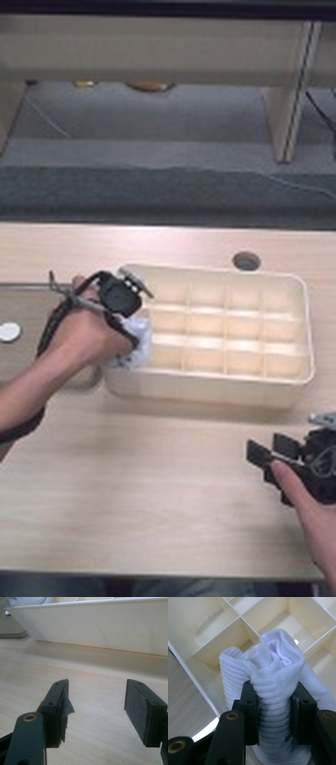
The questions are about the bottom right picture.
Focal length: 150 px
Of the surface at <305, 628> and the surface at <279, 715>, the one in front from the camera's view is the surface at <279, 715>.
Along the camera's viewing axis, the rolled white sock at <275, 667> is 85 mm out.
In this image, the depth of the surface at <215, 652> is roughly 156 mm.
